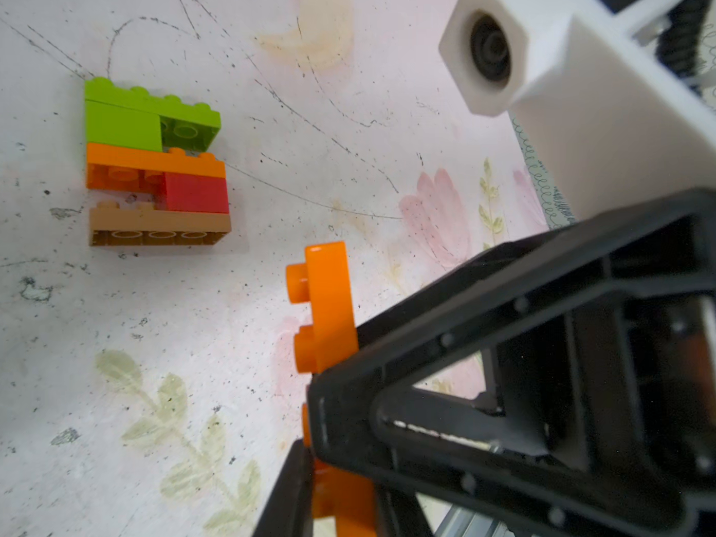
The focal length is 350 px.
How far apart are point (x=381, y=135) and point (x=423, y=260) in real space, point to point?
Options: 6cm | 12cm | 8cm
12cm
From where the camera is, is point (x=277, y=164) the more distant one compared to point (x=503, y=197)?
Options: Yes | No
No
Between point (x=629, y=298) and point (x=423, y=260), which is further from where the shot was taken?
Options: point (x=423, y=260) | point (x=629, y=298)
point (x=423, y=260)
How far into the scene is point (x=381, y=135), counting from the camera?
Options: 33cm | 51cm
33cm
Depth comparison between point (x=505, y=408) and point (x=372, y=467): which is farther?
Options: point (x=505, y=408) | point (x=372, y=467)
point (x=505, y=408)
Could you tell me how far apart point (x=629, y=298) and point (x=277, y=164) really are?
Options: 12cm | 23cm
23cm
